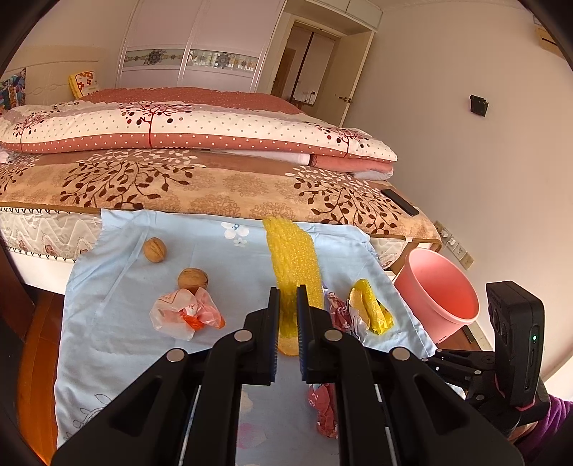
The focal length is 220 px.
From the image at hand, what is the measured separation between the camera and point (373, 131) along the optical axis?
78.30 inches

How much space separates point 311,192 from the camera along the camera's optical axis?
552 millimetres

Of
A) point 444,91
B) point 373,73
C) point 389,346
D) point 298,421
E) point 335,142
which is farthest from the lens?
point 373,73

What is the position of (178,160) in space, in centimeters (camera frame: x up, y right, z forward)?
(19.9, -28.4, 50.3)

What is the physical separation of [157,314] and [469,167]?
1710 millimetres

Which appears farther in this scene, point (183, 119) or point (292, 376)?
point (183, 119)

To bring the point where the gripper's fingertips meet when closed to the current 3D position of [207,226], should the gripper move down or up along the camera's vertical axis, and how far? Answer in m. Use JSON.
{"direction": "up", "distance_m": 0.051}

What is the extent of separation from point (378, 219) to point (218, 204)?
420 millimetres

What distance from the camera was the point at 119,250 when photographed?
241mm

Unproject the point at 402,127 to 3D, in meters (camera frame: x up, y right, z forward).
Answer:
(0.977, 1.036, 1.617)

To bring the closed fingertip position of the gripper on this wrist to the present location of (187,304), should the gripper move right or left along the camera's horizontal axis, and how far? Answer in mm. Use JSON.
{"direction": "left", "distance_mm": 102}

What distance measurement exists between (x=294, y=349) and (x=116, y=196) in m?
0.427

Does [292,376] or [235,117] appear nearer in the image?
[292,376]

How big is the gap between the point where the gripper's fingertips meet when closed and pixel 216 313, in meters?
0.118

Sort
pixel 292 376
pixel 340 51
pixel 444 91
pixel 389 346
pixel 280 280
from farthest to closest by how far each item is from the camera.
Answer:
pixel 340 51 → pixel 444 91 → pixel 389 346 → pixel 292 376 → pixel 280 280

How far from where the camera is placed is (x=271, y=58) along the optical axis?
7.406 ft

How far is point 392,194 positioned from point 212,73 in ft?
7.567

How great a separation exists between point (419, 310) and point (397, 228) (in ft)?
1.030

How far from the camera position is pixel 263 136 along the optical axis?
578 millimetres

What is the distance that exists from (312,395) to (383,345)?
0.143m

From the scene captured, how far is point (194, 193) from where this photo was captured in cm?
42.1

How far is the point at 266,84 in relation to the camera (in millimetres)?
2488

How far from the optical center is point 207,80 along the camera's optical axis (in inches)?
73.60

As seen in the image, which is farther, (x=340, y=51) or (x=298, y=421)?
(x=340, y=51)

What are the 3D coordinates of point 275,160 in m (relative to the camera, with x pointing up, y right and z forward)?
(0.234, -0.036, 0.650)

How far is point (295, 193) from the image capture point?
1.730 ft

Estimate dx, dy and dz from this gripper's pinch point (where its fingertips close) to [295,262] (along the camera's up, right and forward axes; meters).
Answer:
(0.019, 0.005, 0.006)
